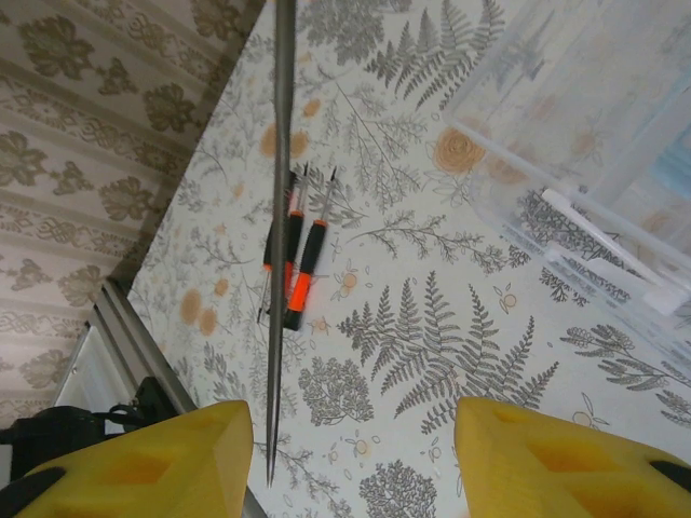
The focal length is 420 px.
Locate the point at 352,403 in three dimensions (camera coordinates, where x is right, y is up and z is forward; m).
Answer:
(0.003, -0.105, 0.306)

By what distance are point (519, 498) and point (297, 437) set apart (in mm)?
296

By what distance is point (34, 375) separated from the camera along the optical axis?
1.999 ft

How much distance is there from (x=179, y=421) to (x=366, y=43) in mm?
386

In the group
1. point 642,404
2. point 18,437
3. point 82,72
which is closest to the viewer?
point 642,404

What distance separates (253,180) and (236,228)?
0.053 m

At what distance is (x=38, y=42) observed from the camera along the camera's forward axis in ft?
1.512

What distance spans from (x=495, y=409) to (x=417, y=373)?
0.204 meters

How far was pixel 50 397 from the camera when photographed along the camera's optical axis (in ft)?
2.100

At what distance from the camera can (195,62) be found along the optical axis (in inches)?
22.52

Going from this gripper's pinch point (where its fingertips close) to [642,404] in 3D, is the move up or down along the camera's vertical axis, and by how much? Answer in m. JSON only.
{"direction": "down", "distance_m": 0.036}

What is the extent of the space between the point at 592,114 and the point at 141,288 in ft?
1.713

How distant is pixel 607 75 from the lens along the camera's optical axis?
250 mm

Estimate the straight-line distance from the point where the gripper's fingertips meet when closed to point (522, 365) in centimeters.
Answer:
18.0

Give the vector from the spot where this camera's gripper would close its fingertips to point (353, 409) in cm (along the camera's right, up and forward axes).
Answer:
(0.2, -7.4, 21.2)

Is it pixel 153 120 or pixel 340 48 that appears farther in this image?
pixel 153 120

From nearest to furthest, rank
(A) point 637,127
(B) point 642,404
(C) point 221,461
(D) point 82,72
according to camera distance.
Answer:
(C) point 221,461
(B) point 642,404
(A) point 637,127
(D) point 82,72

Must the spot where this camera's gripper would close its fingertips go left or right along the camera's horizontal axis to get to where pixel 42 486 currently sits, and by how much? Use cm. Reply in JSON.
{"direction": "left", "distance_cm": 4.4}

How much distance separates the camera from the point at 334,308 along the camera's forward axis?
1.108ft

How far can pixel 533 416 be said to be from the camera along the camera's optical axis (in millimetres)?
79

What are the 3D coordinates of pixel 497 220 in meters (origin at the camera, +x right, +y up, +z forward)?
(0.096, 0.024, 0.271)

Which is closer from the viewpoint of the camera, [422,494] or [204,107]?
[422,494]

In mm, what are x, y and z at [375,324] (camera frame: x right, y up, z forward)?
(19, -48, 311)

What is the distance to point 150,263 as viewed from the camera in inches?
21.38

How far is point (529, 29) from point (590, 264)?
171 mm

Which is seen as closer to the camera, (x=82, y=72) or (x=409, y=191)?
(x=409, y=191)

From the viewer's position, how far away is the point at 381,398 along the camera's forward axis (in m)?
0.293
